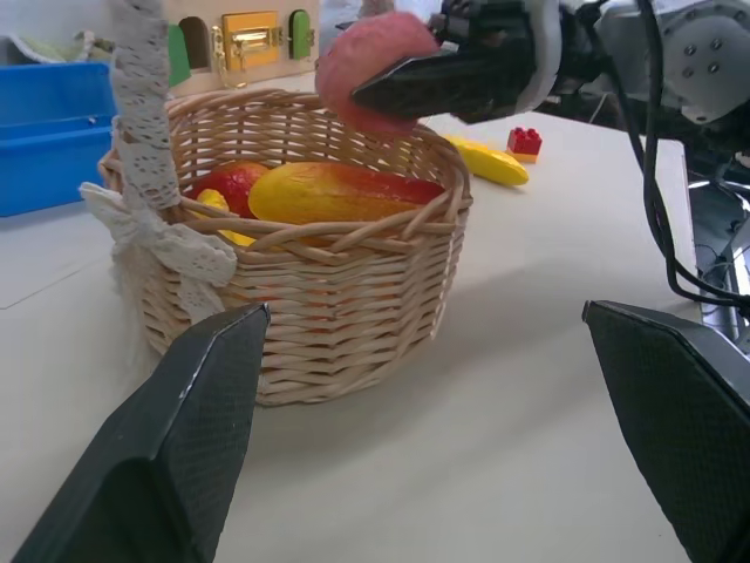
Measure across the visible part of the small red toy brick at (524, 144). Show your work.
Actual size ≈ 3.9 cm
Endpoints: (507, 142), (540, 147)
Size in the image = √((540 - 507)² + (147 - 142)²) = 33 px
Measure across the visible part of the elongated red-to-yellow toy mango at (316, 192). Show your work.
Actual size ≈ 11.1 cm
Endpoints: (249, 196), (441, 186)
Size in the image = √((441 - 249)² + (196 - 186)²) = 192 px
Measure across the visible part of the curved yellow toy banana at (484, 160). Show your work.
Actual size ≈ 3.2 cm
Endpoints: (479, 176), (490, 148)
Size in the image = √((490 - 479)² + (176 - 148)²) = 30 px
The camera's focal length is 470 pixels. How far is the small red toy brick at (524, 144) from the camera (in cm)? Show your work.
Depth = focal length × actual size / size in the image = 470 × 3.9 / 33 = 55.5 cm
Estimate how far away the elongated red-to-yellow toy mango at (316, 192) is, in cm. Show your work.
Depth = focal length × actual size / size in the image = 470 × 11.1 / 192 = 27.2 cm
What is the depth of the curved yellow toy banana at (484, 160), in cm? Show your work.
Depth = focal length × actual size / size in the image = 470 × 3.2 / 30 = 50.1 cm
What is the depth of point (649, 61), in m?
0.246
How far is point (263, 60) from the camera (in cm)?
70.7
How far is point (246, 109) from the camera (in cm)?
31.4
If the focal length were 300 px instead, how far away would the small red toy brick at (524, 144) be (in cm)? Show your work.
Depth = focal length × actual size / size in the image = 300 × 3.9 / 33 = 35.5 cm
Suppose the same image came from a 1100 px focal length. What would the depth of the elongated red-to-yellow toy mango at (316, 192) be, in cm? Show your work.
Depth = focal length × actual size / size in the image = 1100 × 11.1 / 192 = 63.6 cm
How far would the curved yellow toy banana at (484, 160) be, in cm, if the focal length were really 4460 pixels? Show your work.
Depth = focal length × actual size / size in the image = 4460 × 3.2 / 30 = 475.7 cm
